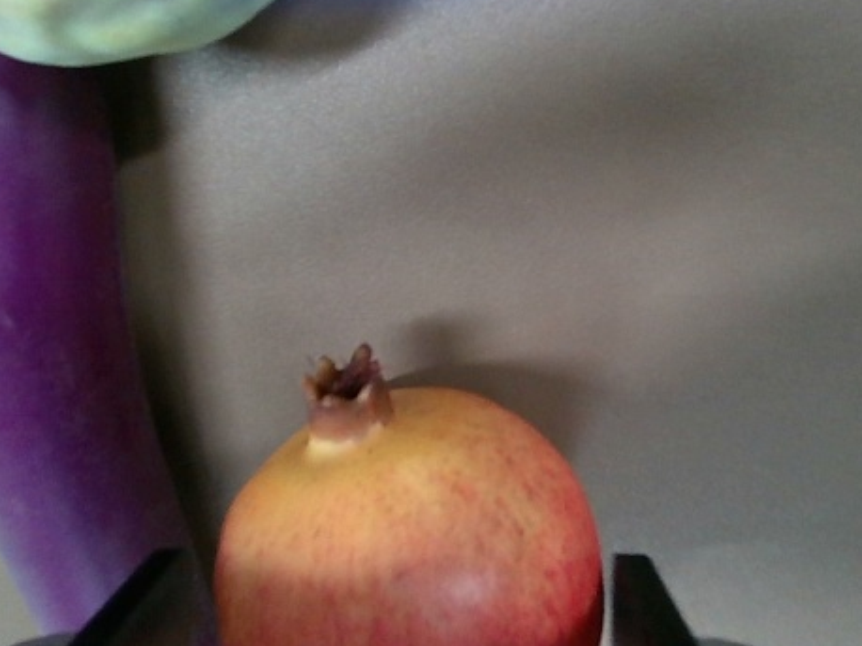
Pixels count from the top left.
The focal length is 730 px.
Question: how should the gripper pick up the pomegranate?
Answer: Close the jaws gently around its rounded sides and avoid squeezing the brittle crown on top.

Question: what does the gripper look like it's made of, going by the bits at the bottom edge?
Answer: Dark plastic or rubber, by the look of it.

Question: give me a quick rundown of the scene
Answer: A red and yellow pomegranate sits at the bottom of the view on a plain grey-brown surface, between the dark tips of the gripper. A long purple eggplant runs down the left side, and part of a pale greenish rounded object shows at the top left. The rest of the surface is empty apart from some soft shadows.

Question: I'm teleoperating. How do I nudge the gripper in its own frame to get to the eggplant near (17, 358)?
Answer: 7.4 centimeters left, 5.2 centimeters up and 1.8 centimeters back

